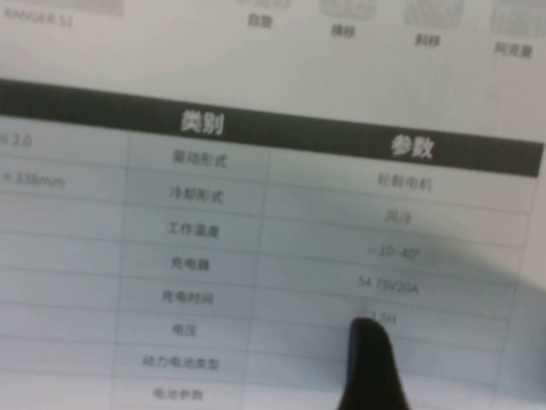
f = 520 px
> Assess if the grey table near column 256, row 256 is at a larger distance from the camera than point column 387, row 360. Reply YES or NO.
YES
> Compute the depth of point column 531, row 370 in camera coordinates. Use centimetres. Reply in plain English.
Point column 531, row 370 lies at roughly 12.4 centimetres from the camera.
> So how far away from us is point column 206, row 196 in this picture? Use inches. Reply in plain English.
Point column 206, row 196 has a depth from the camera of 4.7 inches.
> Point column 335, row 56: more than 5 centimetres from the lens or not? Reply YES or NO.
YES
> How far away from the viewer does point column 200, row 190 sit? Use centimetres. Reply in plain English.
From where the picture was taken, point column 200, row 190 is about 11.9 centimetres away.
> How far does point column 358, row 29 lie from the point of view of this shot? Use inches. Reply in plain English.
From the viewpoint of this photo, point column 358, row 29 is 4.6 inches away.
